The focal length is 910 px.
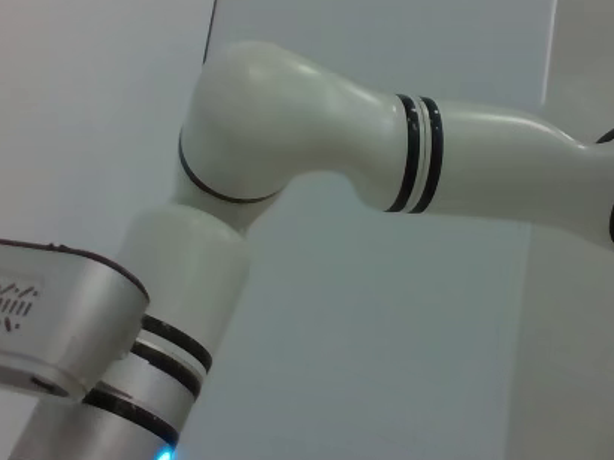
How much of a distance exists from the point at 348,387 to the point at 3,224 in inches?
15.32

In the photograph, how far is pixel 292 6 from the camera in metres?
1.045

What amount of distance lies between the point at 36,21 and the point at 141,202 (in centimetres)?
22.6

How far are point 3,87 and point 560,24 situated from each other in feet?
4.581

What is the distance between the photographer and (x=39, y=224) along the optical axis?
790 millimetres

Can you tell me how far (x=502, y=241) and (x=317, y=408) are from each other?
0.872 ft

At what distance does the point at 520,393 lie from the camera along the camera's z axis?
167.2 centimetres

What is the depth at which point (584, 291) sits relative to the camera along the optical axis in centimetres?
170.6

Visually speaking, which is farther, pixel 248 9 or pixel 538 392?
pixel 538 392

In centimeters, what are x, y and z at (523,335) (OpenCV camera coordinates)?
(40.7, 19.8, 169.7)

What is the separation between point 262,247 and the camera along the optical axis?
98.8 cm

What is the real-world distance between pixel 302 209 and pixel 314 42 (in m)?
0.195

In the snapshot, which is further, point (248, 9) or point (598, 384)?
point (598, 384)

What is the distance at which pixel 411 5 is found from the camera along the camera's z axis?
1.035m

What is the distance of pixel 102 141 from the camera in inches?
34.11

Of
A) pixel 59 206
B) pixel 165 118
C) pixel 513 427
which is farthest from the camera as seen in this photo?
pixel 513 427

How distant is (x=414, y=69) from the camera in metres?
1.018

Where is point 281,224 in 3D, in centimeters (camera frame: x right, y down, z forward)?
(-2.8, -0.6, 99.1)

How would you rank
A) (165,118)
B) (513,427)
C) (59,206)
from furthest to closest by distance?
(513,427), (165,118), (59,206)

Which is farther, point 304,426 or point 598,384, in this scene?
point 598,384

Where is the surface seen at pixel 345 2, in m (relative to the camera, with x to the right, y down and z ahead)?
(0.044, -0.260, 1.042)

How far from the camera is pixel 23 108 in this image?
76.1 cm
